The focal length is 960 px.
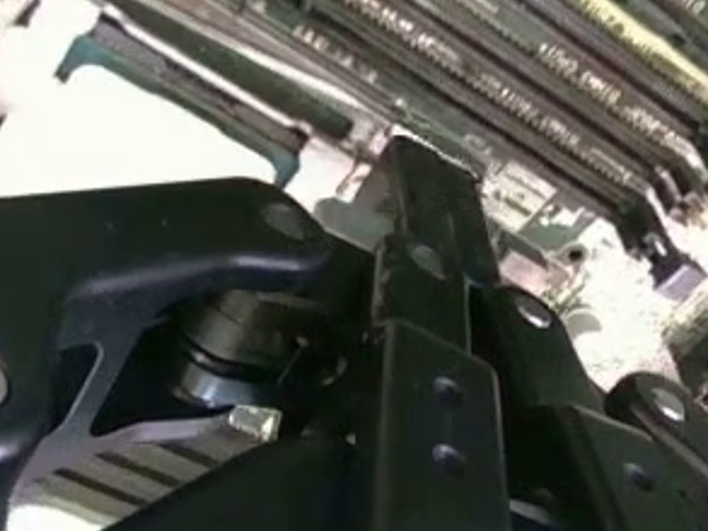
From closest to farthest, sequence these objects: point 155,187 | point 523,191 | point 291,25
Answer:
point 155,187 → point 291,25 → point 523,191

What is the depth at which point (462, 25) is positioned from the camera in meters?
0.159

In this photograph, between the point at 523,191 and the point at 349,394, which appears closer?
the point at 349,394

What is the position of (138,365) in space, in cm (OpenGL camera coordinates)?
(-2.4, -1.1, -10.6)

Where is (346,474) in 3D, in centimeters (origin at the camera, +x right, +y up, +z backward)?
(-0.1, -1.8, -8.5)

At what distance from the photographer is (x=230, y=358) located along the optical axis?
4.25 inches

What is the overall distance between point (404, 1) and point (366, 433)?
0.298 feet

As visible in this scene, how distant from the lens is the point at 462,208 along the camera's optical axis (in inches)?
5.61

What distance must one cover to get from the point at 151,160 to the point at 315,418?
75mm

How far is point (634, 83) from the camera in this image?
165 millimetres

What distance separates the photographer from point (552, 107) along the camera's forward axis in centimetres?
16.7

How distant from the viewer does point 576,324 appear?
0.195 meters

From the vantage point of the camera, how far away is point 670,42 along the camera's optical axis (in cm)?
16.2

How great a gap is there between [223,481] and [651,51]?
117mm

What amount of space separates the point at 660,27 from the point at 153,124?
0.286ft

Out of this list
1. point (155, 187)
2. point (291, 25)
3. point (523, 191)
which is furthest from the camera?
point (523, 191)

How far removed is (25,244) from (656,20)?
0.381ft

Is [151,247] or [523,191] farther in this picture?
[523,191]

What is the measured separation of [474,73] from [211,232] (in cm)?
7.8

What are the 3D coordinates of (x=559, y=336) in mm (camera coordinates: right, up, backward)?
(26, -9, -123)

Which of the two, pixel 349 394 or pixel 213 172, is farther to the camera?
pixel 213 172

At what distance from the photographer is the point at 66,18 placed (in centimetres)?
15.1

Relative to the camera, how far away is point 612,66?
0.163m
